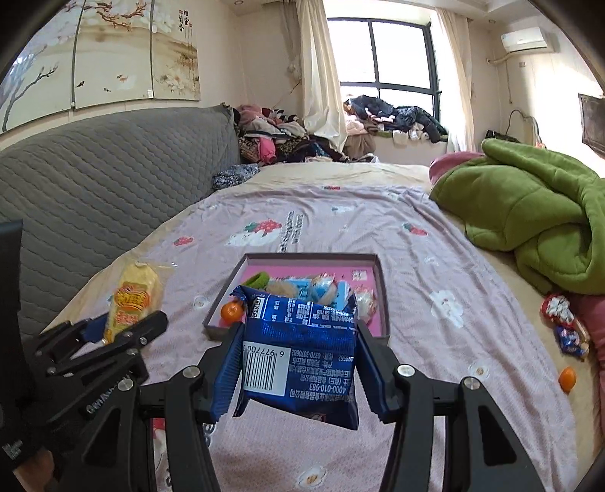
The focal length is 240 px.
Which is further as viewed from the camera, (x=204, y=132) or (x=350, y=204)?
(x=204, y=132)

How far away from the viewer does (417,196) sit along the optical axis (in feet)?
2.652

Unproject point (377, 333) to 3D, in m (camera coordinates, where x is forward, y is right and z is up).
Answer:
(0.336, 0.118, -0.136)

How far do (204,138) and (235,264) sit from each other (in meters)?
1.158

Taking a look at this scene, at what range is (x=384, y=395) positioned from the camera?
63mm

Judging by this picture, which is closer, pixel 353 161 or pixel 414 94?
pixel 353 161

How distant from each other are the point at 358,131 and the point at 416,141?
0.752m

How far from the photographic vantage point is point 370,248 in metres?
0.564

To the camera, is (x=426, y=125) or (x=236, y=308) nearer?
(x=236, y=308)

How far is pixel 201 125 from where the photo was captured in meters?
1.292

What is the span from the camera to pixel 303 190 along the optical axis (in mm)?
967

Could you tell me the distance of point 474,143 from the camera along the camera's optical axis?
2010 mm

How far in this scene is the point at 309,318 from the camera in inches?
3.93

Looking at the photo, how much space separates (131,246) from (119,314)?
2.626 feet

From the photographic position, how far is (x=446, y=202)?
0.704 metres

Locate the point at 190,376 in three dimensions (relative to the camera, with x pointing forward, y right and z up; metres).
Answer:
(0.067, -0.040, -0.045)

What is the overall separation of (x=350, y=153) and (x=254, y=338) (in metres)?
2.726

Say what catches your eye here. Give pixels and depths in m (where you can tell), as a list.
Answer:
- green blanket (530, 211)
- small orange fruit (231, 311): 0.378 m
- blue snack bag (301, 353): 0.092 m
